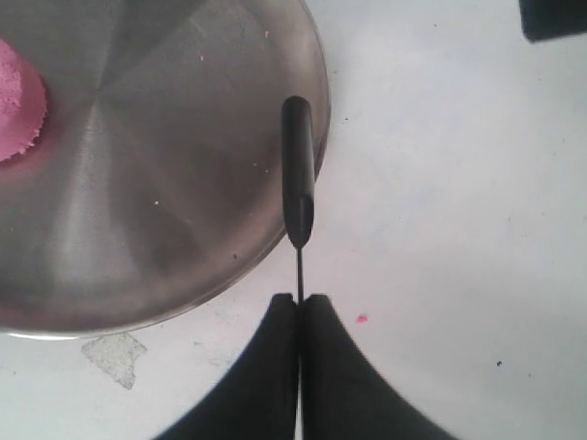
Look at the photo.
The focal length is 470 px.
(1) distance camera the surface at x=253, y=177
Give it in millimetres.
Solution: about 272 mm
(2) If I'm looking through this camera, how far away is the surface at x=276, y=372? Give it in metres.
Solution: about 0.082 m
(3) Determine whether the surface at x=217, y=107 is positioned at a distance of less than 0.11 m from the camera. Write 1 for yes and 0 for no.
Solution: 0
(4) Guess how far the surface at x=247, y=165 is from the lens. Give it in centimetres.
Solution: about 27.3 cm
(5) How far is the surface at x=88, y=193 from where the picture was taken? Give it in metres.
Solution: about 0.256 m
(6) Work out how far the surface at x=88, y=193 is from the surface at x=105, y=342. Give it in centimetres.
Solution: about 7.8 cm
